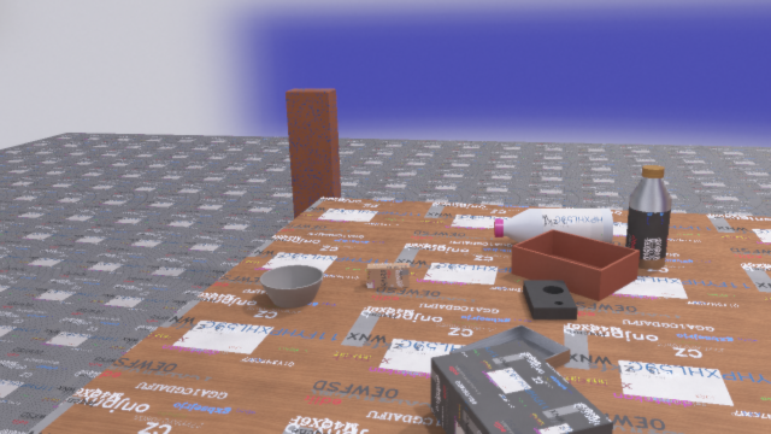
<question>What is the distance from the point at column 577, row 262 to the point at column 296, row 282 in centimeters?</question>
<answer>Roughly 41.8 centimetres</answer>
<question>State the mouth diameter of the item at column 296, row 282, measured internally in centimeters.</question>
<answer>Roughly 8.1 centimetres</answer>
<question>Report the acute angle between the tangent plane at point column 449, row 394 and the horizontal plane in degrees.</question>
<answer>Roughly 89 degrees</answer>
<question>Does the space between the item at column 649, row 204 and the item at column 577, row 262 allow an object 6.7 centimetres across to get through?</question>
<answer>Nope</answer>
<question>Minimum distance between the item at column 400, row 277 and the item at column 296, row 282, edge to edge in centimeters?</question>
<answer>Roughly 6.1 centimetres</answer>
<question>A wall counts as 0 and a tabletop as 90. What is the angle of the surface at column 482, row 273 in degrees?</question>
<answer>Roughly 90 degrees</answer>
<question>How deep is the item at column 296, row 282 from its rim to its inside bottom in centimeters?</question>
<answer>Roughly 2.9 centimetres</answer>
